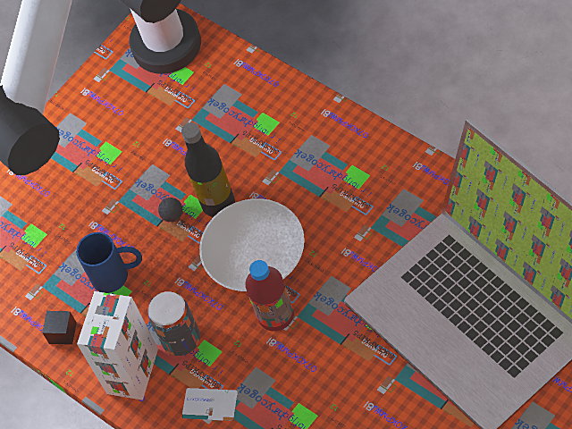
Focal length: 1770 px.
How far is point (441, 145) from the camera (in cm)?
399.5
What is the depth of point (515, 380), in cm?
280.6
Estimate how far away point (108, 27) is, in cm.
432.4
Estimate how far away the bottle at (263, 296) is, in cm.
290.1
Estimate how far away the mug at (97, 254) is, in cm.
315.0
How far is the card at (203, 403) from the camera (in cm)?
295.0
